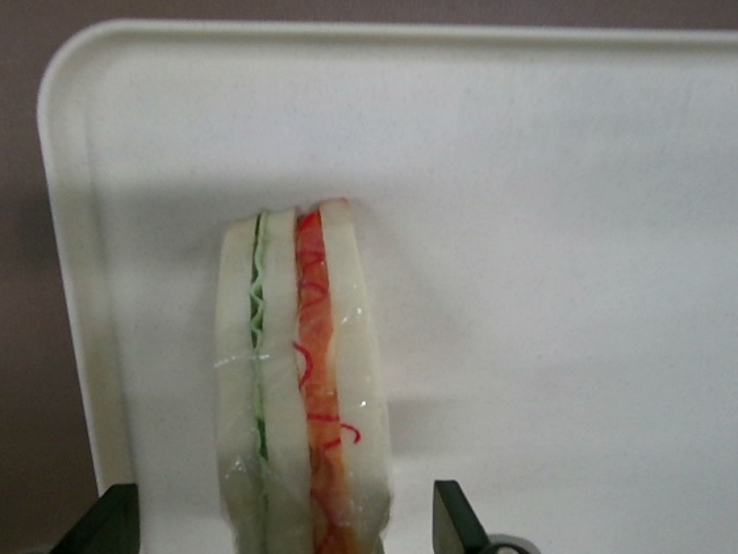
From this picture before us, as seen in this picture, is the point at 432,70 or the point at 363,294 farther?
the point at 432,70

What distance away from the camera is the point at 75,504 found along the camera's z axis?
0.22 metres

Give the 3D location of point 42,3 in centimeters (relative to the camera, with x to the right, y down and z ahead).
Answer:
(-11.1, -9.3, 17.4)

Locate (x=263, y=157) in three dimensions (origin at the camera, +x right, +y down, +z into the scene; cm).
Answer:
(-3.9, -4.4, 19.0)

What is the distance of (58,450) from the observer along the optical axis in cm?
21.6

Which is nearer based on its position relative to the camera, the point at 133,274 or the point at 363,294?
the point at 363,294

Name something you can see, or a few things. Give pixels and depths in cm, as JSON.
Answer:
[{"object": "sandwich", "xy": [304, 403], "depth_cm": 13.5}]

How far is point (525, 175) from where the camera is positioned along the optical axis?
19.7 cm

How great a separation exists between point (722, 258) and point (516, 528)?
15.0 cm

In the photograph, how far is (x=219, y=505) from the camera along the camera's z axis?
0.742ft

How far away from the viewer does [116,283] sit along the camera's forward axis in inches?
7.79

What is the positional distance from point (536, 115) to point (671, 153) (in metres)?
0.06

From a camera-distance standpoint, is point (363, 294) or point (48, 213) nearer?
point (363, 294)

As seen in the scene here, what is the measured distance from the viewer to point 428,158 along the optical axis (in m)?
0.19

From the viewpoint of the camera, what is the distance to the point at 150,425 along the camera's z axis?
21.4 centimetres

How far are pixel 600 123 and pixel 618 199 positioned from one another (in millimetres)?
30

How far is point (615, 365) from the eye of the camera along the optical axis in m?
0.22

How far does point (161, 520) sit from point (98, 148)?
163 millimetres
